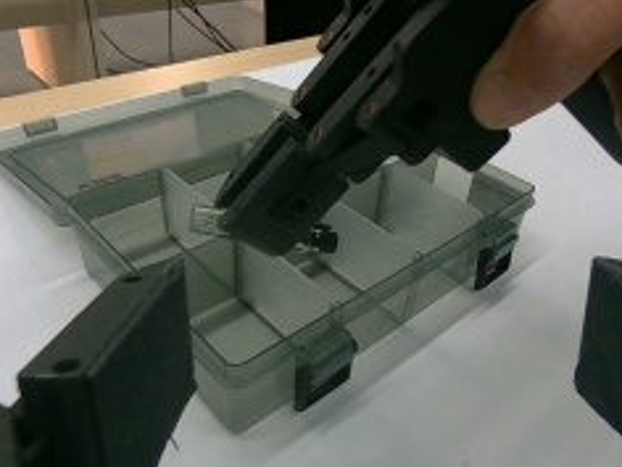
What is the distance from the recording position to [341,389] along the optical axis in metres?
0.235

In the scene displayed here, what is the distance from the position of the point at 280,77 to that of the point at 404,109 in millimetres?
380

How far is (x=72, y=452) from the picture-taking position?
0.219 ft

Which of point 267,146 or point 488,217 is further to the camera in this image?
point 488,217

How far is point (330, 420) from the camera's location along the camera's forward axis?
0.222m

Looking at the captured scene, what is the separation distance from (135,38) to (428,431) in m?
2.366

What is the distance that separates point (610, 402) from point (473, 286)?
20.7cm

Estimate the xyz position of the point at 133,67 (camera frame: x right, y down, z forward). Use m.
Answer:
(-0.674, -0.632, 2.229)

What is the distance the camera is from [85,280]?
0.919ft

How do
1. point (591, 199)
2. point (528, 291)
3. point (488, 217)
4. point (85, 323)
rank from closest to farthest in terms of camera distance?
point (85, 323)
point (488, 217)
point (528, 291)
point (591, 199)

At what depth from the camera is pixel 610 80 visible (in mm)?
154

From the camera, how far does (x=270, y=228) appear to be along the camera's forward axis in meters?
0.180

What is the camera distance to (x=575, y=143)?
1.455 ft

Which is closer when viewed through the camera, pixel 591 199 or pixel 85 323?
pixel 85 323

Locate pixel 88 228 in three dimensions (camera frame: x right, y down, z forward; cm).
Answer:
(-9.6, -0.2, 25.2)

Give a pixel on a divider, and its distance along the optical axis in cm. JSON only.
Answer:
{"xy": [278, 286], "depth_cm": 24.3}

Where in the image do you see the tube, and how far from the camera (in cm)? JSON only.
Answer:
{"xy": [206, 217], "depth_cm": 19.0}

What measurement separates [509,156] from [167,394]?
0.378 meters

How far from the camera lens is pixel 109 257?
0.789 feet
